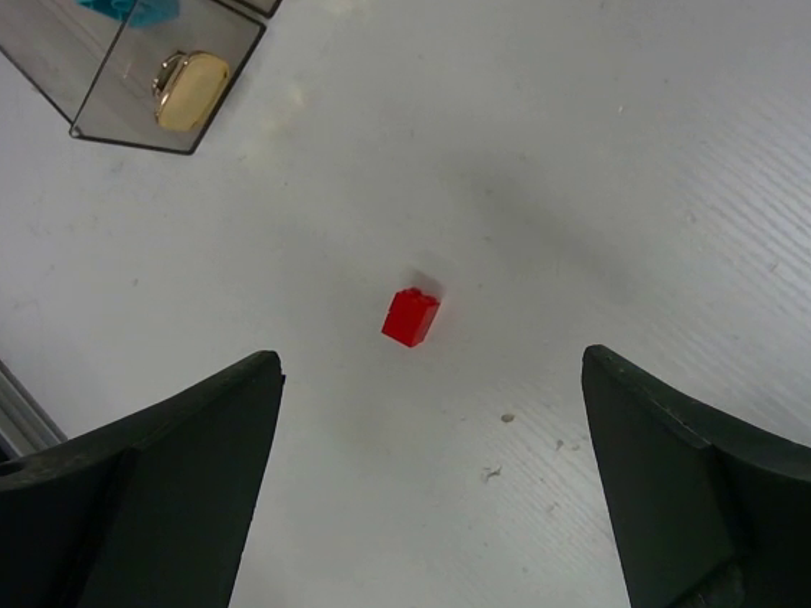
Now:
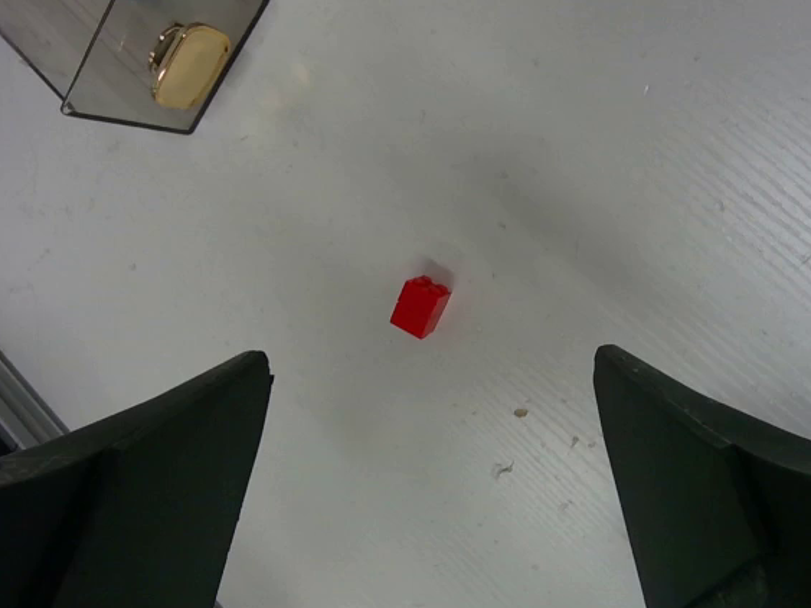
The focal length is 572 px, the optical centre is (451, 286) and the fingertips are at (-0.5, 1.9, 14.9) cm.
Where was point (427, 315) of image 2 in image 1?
[417, 325]
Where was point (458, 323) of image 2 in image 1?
[448, 332]
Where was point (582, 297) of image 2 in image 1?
[565, 306]
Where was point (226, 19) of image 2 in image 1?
[226, 46]
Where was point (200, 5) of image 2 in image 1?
[201, 33]
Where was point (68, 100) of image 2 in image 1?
[76, 124]
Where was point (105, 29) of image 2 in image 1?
[112, 57]
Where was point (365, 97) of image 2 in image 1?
[357, 117]
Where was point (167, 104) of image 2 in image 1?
[169, 126]
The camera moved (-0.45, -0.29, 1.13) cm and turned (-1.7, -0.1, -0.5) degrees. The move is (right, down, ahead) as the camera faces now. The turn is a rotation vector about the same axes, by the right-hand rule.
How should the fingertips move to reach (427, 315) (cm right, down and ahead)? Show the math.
Match in image 1: (417, 325)
Lens distortion: small
Without the rotation = (417, 325) rotated by (1.7, 0.1, 0.5) degrees = (418, 308)
Disparity in x = 418 - 427 = -9 px, too small to triangulate
Depth by eye ~ 23.2 cm
Right of the camera = (x - centre x) * depth / focal length = (427 - 451) * 23.2 / 572 = -1.0 cm
Down from the camera = (y - centre y) * depth / focal length = (315 - 286) * 23.2 / 572 = 1.2 cm
From the fingertips = (right, down, depth) - fingertips = (-1.0, 1.2, 23.2) - (-0.5, 1.9, 14.9) = (-0.5, -0.7, 8.3) cm
Between the fingers? no
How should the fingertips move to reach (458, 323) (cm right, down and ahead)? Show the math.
Match in image 1: (448, 332)
Lens distortion: small
Without the rotation = (448, 332) rotated by (1.7, 0.1, 0.5) degrees = (449, 315)
Disparity in x = 449 - 458 = -9 px, too small to triangulate
Depth by eye ~ 24.2 cm
Right of the camera = (x - centre x) * depth / focal length = (458 - 451) * 24.2 / 572 = 0.3 cm
Down from the camera = (y - centre y) * depth / focal length = (323 - 286) * 24.2 / 572 = 1.6 cm
From the fingertips = (right, down, depth) - fingertips = (0.3, 1.6, 24.2) - (-0.5, 1.9, 14.9) = (0.8, -0.3, 9.3) cm
Between the fingers? no
